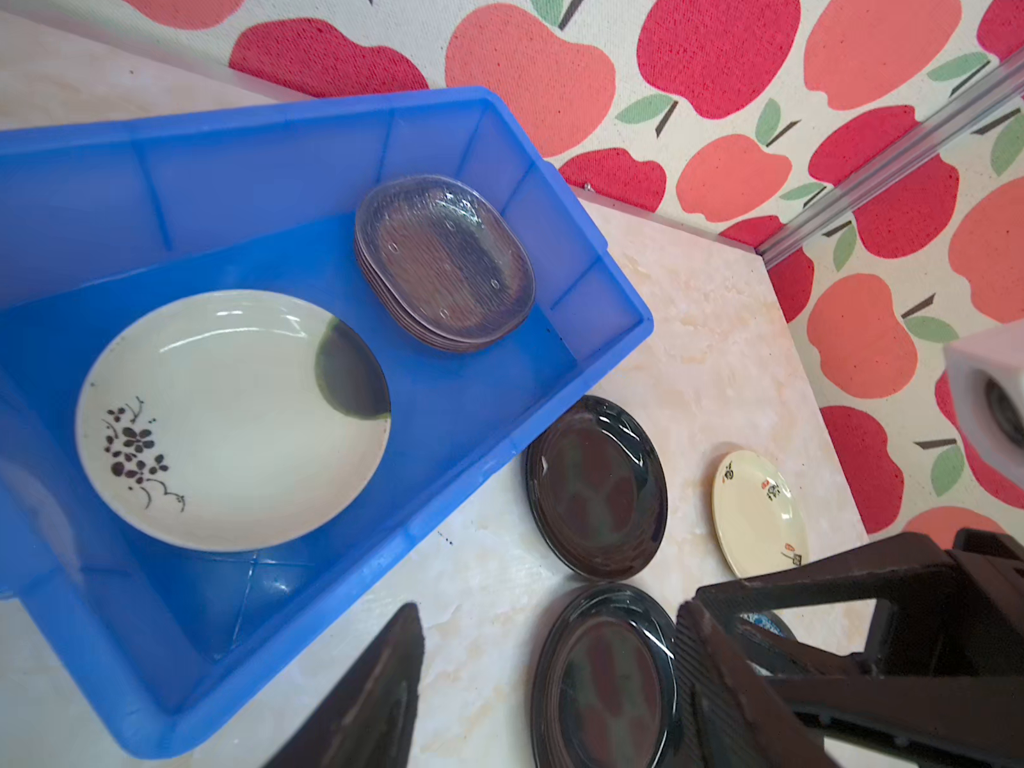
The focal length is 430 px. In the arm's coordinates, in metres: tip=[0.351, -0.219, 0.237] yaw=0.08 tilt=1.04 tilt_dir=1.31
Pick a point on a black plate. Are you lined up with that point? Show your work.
Black plate: at (596, 489)
Where the gripper would land if lowered straight down: (372, 623)
Error right in the picture ~ 0.173 m
Error up in the picture ~ 0.096 m
Picture right, in the arm's axes = (cos(yaw), sin(yaw)) = (cos(0.08), sin(0.08)) = (0.997, 0.080)
Picture up, in the arm's axes = (-sin(yaw), cos(yaw)) = (-0.080, 0.997)
Move = error right * picture right + error up * picture up = 0.173 * (0.997, 0.080) + 0.096 * (-0.080, 0.997) = (0.165, 0.110) m
Goal = tip + move = (0.351, -0.219) + (0.165, 0.110) = (0.516, -0.109) m
Distance to move = sqrt(0.165**2 + 0.110**2) = 0.198 m
Lined up (within 0.02 m)? 0.198 >= 0.02, so no
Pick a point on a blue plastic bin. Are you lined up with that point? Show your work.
Blue plastic bin: at (106, 219)
Where the gripper would land if lowered straight down: (372, 623)
Error right in the picture ~ -0.175 m
Error up in the picture ~ 0.181 m
Picture right, in the arm's axes = (cos(yaw), sin(yaw)) = (cos(0.08), sin(0.08)) = (0.997, 0.080)
Picture up, in the arm's axes = (-sin(yaw), cos(yaw)) = (-0.080, 0.997)
Move = error right * picture right + error up * picture up = -0.175 * (0.997, 0.080) + 0.181 * (-0.080, 0.997) = (-0.189, 0.166) m
Goal = tip + move = (0.351, -0.219) + (-0.189, 0.166) = (0.162, -0.053) m
Distance to move = sqrt((-0.189)**2 + 0.166**2) = 0.252 m
Lined up (within 0.02 m)? 0.252 >= 0.02, so no
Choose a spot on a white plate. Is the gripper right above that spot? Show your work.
White plate: at (238, 395)
Where the gripper would land if lowered straight down: (372, 623)
Error right in the picture ~ -0.101 m
Error up in the picture ~ 0.117 m
Picture right, in the arm's axes = (cos(yaw), sin(yaw)) = (cos(0.08), sin(0.08)) = (0.997, 0.080)
Picture up, in the arm's axes = (-sin(yaw), cos(yaw)) = (-0.080, 0.997)
Move = error right * picture right + error up * picture up = -0.101 * (0.997, 0.080) + 0.117 * (-0.080, 0.997) = (-0.110, 0.109) m
Goal = tip + move = (0.351, -0.219) + (-0.110, 0.109) = (0.241, -0.110) m
Distance to move = sqrt((-0.110)**2 + 0.109**2) = 0.155 m
Lined up (within 0.02 m)? 0.155 >= 0.02, so no
